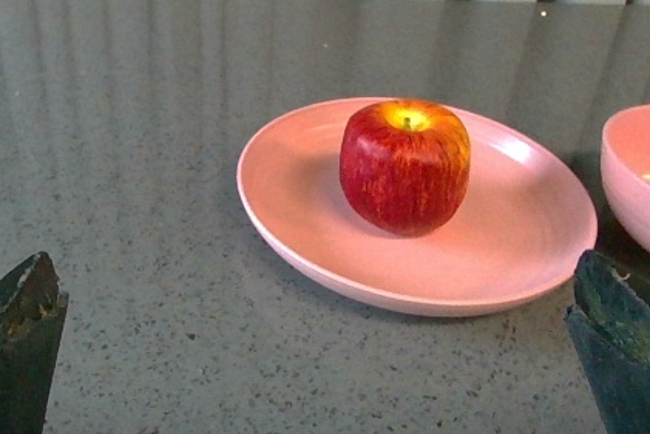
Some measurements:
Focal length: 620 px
Panning which way, right or left, would carry the plate @ (x=522, y=226) out of view before it ever reaches the centre?
left

Is the strip of image to the left of the plate @ (x=522, y=226) wider than the strip to its right?
yes

